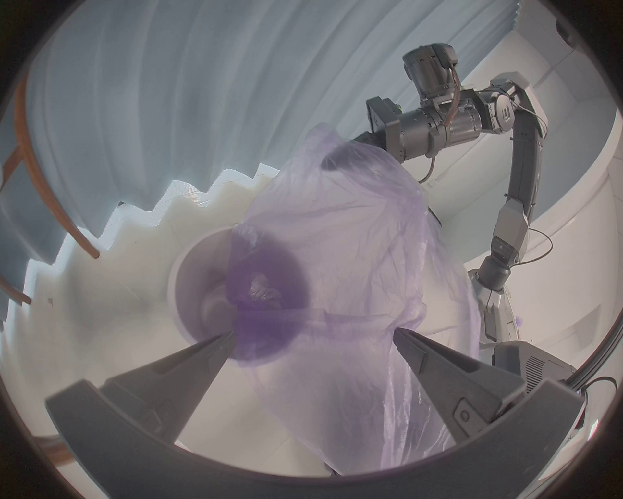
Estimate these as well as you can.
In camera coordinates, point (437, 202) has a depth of 168.0 cm.
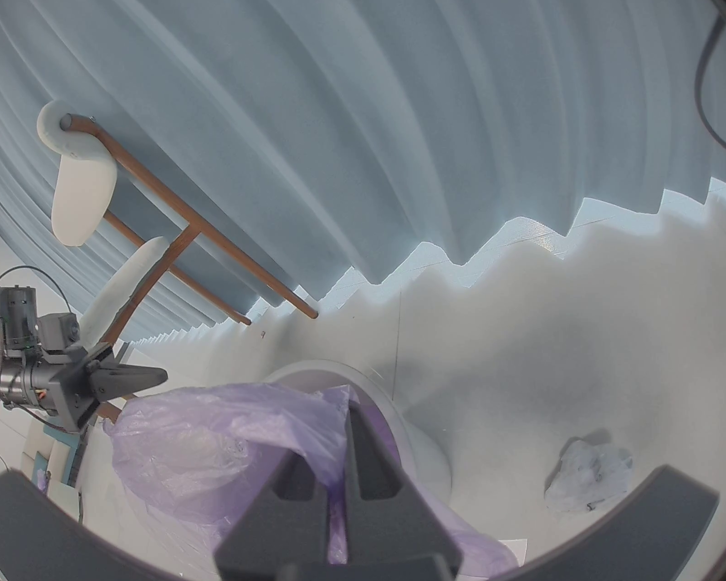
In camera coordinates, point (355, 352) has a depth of 52.8 cm.
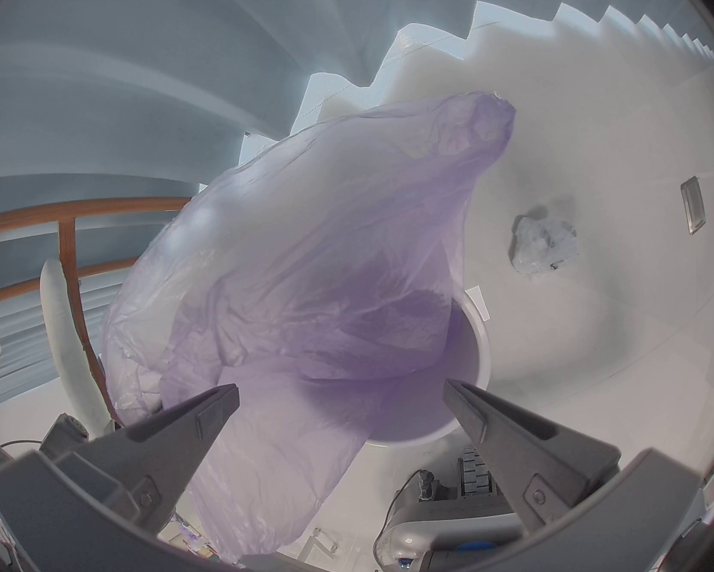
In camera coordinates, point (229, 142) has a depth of 40.6 cm.
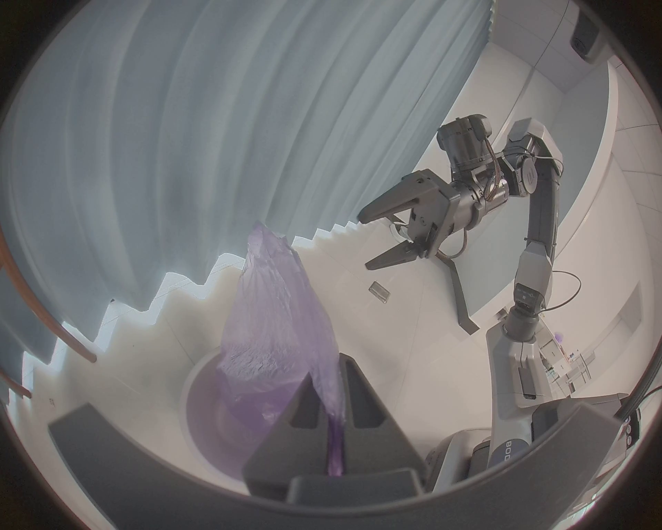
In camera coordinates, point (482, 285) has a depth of 108.6 cm.
